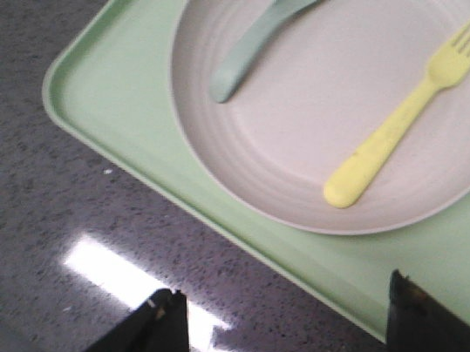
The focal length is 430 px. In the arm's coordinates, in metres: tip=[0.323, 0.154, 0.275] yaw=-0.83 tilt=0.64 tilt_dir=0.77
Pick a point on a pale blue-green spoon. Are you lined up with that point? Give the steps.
Pale blue-green spoon: pixel (248, 48)
Spot straight below the gripper: (292, 319)
Error right in the picture ≈ -0.024 m
Error up in the picture ≈ 0.177 m
Picture right, in the arm's axes = (cos(yaw), sin(yaw)) = (cos(-0.83), sin(-0.83)) = (0.675, -0.738)
Picture up, in the arm's axes = (-sin(yaw), cos(yaw)) = (0.738, 0.675)
Move = error right · picture right + error up · picture up = -0.024 · (0.675, -0.738) + 0.177 · (0.738, 0.675) = (0.114, 0.137) m
Goal = tip + move = (0.323, 0.154) + (0.114, 0.137) = (0.437, 0.291) m
Length of the move = √(0.114² + 0.137²) = 0.178 m
Lined up (within 0.02 m)? 0.178 ≥ 0.02, so no
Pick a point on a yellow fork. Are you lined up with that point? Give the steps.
Yellow fork: pixel (401, 122)
Spot straight below the gripper: (292, 319)
Error right in the picture ≈ 0.076 m
Error up in the picture ≈ 0.124 m
Picture right, in the arm's axes = (cos(yaw), sin(yaw)) = (cos(-0.83), sin(-0.83)) = (0.675, -0.738)
Picture up, in the arm's axes = (-sin(yaw), cos(yaw)) = (0.738, 0.675)
Move = error right · picture right + error up · picture up = 0.076 · (0.675, -0.738) + 0.124 · (0.738, 0.675) = (0.143, 0.028) m
Goal = tip + move = (0.323, 0.154) + (0.143, 0.028) = (0.466, 0.182) m
Length of the move = √(0.143² + 0.028²) = 0.146 m
Lined up (within 0.02 m)? 0.146 ≥ 0.02, so no
